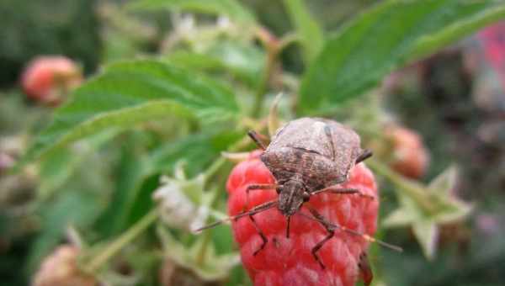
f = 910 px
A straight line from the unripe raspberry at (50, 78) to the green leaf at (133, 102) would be 8 centimetres long.
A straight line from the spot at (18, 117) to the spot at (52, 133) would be 16 centimetres long.
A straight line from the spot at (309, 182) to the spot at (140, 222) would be 4 centimetres long.
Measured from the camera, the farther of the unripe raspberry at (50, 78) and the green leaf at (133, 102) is the unripe raspberry.
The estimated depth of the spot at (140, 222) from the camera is 15 centimetres.
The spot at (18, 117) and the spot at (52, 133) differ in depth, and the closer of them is the spot at (52, 133).
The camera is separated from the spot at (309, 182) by 12 centimetres.
